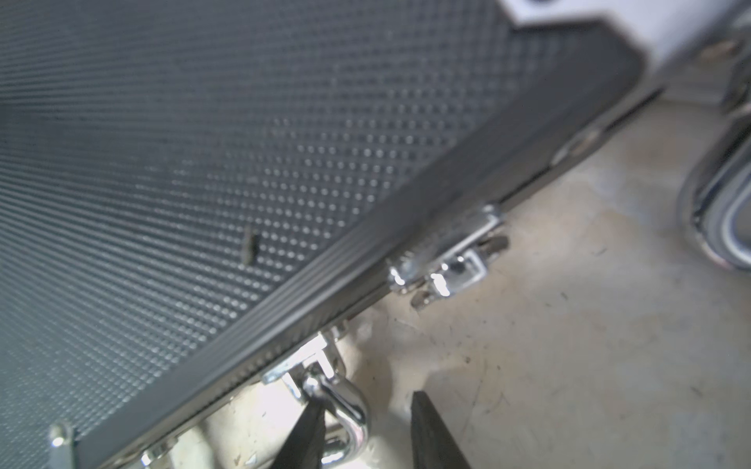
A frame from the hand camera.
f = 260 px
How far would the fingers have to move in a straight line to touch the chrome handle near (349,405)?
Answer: 10 millimeters
